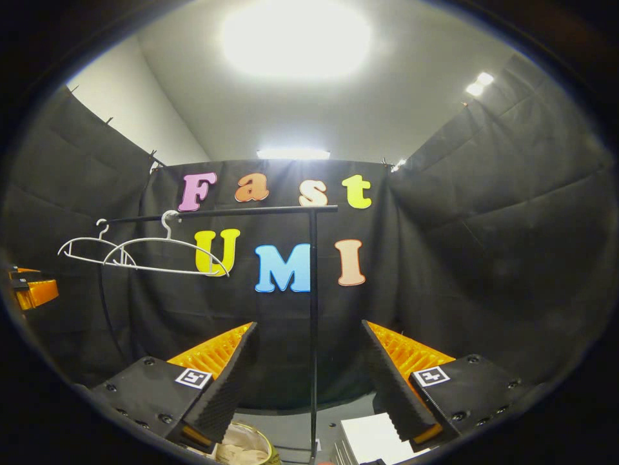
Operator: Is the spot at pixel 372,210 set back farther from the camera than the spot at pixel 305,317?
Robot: yes
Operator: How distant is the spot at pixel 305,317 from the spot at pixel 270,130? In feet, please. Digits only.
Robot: 8.3
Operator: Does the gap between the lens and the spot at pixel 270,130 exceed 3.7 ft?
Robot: yes
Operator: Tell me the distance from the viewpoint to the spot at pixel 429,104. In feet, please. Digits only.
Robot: 5.5
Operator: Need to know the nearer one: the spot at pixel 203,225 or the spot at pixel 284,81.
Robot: spot at pixel 203,225
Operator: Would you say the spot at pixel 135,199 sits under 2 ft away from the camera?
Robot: no
